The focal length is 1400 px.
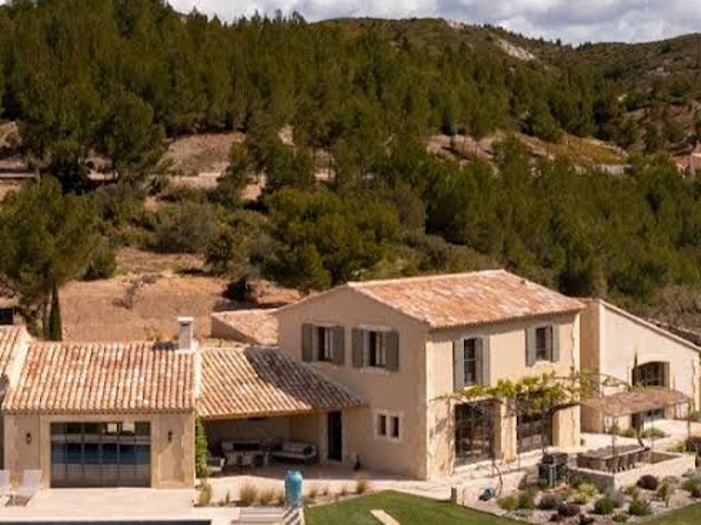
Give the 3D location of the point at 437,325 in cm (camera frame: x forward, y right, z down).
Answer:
(2963, 181, 131)

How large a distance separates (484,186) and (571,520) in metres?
35.1

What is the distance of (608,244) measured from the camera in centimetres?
5769

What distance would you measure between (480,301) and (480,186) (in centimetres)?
2975

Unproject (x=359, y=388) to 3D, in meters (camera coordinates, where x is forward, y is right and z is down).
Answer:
(31.13, 0.17, 2.76)

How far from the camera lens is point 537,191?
63.4 meters

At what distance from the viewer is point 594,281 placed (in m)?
51.3

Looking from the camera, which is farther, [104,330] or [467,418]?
[104,330]

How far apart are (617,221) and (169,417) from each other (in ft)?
120

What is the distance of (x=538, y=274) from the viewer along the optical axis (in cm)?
5480

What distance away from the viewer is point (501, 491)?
29.4 m

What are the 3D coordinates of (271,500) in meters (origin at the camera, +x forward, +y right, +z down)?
(27.37, -1.54, 4.58)

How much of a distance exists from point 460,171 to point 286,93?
18.4 m

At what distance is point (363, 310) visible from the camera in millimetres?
30779

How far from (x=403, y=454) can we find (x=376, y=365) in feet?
6.45

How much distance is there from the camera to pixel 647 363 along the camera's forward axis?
122 ft

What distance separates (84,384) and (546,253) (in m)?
31.4

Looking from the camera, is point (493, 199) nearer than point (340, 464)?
No

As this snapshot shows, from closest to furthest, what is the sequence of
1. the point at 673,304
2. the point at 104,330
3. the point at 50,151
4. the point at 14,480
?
the point at 14,480 → the point at 104,330 → the point at 673,304 → the point at 50,151

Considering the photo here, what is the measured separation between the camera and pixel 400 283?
107 feet

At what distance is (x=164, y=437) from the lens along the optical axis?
94.2 ft

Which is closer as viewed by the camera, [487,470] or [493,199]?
[487,470]

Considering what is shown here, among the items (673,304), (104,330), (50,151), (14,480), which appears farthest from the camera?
(50,151)
